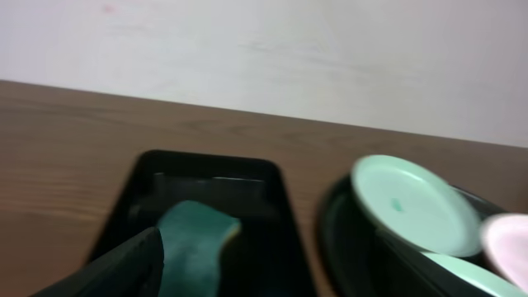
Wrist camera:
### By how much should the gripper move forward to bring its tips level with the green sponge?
Looking down the gripper's axis, the fingertips are behind the green sponge by 12.9 centimeters.

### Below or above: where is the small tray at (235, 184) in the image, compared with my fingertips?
In the image, the small tray at (235, 184) is above the fingertips.

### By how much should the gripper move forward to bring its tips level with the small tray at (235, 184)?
Looking down the gripper's axis, the fingertips are behind the small tray at (235, 184) by 23.8 centimeters.

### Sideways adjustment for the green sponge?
The lateral offset of the green sponge from the gripper fingertips is 6.6 centimeters left.

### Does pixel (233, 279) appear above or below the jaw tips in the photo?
Pixel (233, 279) appears below the jaw tips in the photo.

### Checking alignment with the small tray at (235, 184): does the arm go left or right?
In the photo, the small tray at (235, 184) is found to the left of the gripper.

